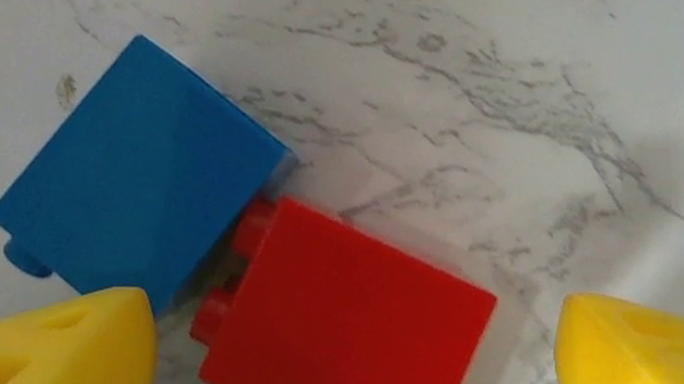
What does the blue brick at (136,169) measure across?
Around 3.9 cm across.
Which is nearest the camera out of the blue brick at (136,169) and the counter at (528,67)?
The blue brick is closer.
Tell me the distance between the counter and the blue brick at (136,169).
Looks like 8.2 cm.
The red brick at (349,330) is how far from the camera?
That's 9.8 cm.
